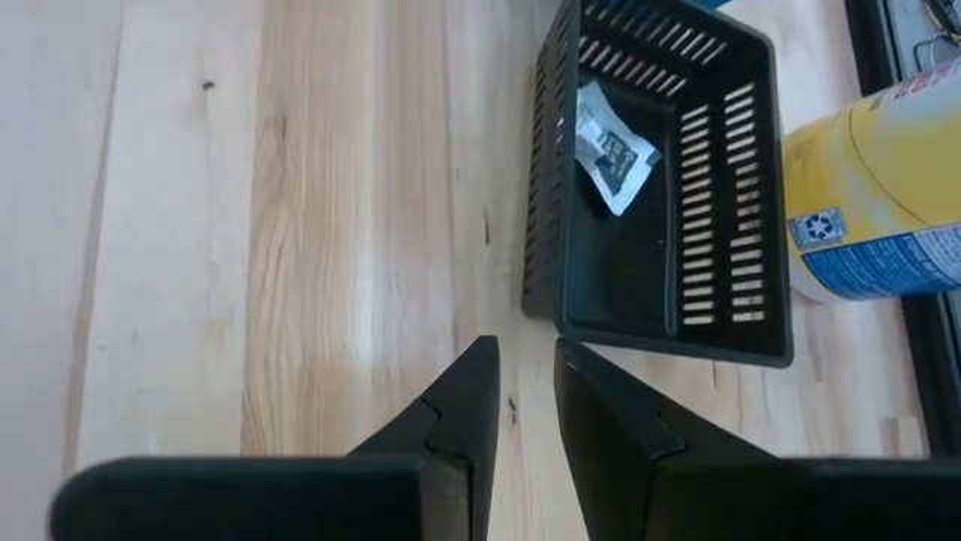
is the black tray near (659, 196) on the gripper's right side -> Yes.
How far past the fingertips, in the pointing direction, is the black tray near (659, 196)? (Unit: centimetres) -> ~15.5cm.
